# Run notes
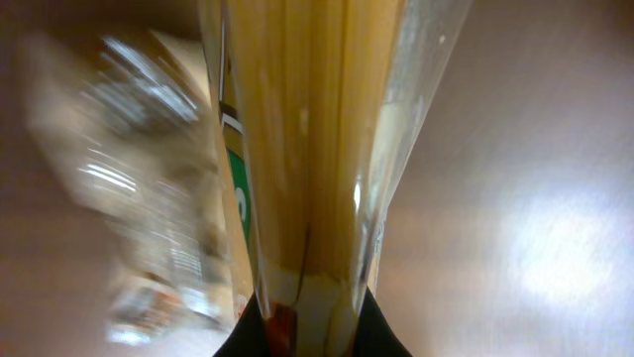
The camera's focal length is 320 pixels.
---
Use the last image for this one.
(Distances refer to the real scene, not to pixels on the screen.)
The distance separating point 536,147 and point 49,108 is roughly 36.2 cm.
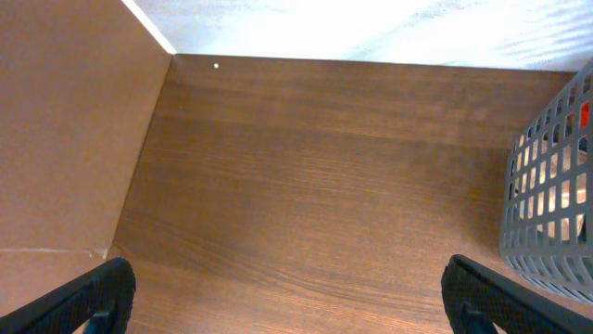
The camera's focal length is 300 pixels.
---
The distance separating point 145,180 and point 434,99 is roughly 55.1 cm.
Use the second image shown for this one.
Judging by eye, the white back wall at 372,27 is 47.6 cm from the camera.
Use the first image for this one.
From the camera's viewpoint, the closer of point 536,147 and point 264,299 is point 264,299.
